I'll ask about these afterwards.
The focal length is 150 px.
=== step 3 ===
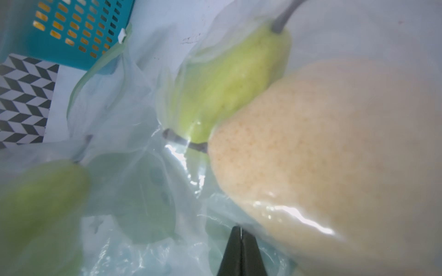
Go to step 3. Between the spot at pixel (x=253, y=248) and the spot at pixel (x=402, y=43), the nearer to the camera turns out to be the spot at pixel (x=253, y=248).
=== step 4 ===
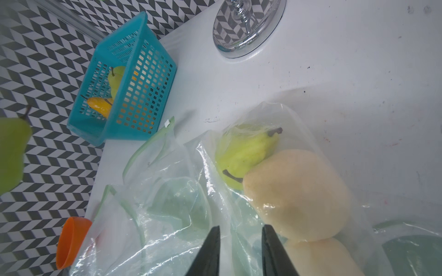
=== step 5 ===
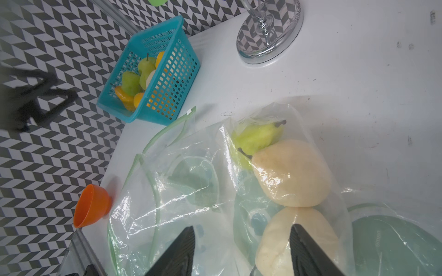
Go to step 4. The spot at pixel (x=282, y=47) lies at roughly 9.3 in from the camera.
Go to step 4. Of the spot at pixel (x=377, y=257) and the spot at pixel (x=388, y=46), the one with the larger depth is the spot at pixel (x=388, y=46).
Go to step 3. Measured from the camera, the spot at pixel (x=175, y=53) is 7.4 in away.
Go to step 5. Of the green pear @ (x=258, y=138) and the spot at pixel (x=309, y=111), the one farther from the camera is the spot at pixel (x=309, y=111).
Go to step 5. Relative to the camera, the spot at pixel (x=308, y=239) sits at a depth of 3.1 in.
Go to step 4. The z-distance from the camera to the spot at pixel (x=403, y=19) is 6.4 in.
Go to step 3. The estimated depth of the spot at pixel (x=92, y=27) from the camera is 8.5 in.
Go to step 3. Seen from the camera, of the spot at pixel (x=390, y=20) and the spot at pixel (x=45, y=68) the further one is the spot at pixel (x=45, y=68).
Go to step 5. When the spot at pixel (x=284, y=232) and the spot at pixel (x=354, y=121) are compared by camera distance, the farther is the spot at pixel (x=354, y=121).
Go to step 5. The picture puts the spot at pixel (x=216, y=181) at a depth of 11.0 in.
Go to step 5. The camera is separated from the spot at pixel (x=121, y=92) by 19.2 in.
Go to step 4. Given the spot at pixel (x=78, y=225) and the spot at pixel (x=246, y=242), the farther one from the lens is the spot at pixel (x=78, y=225).
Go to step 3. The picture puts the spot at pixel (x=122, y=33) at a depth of 9.6 in.
